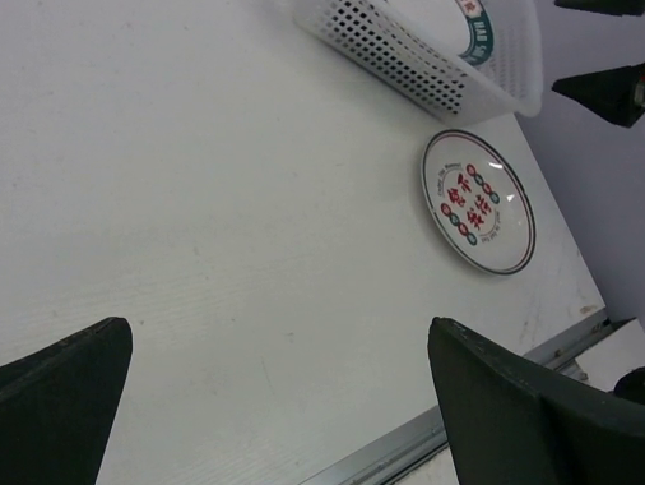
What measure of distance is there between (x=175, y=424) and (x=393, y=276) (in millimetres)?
271

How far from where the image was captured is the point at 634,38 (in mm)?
694

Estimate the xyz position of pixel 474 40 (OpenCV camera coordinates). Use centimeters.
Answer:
(20.8, -27.6, 70.5)

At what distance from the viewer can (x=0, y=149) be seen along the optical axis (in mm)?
356

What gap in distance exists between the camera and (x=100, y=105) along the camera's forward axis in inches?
16.27

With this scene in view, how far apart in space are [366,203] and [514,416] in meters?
0.457

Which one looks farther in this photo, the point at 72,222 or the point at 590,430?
the point at 72,222

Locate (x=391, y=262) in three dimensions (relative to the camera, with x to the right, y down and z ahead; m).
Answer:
(0.073, 0.021, 0.533)

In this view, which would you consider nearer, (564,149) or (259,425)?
(259,425)

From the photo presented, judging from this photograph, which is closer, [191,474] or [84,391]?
[84,391]

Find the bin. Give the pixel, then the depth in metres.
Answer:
(397, 54), 0.585 metres

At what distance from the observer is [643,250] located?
2.412ft

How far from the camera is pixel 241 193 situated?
46.0 cm

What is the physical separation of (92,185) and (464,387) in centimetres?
35.1

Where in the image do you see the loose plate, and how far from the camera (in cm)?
(478, 199), 65.5 cm

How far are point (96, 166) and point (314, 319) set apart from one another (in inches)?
8.89

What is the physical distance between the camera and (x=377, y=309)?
1.635 feet

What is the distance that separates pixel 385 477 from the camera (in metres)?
0.434

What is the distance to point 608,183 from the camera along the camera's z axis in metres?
0.749
